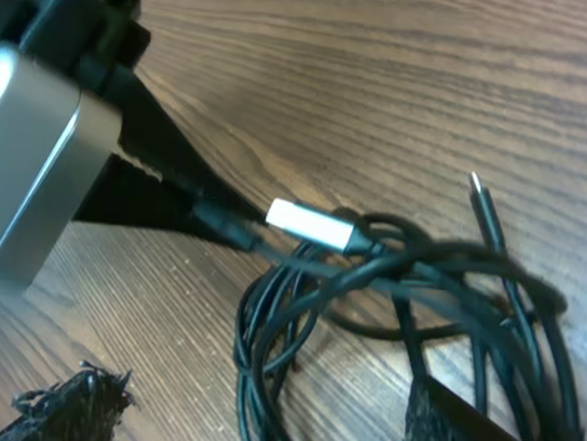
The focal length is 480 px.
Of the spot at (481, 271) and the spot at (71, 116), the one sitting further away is the spot at (481, 271).
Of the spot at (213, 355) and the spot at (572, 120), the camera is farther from the spot at (213, 355).
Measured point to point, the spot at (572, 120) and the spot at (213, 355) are 0.211 m apart.
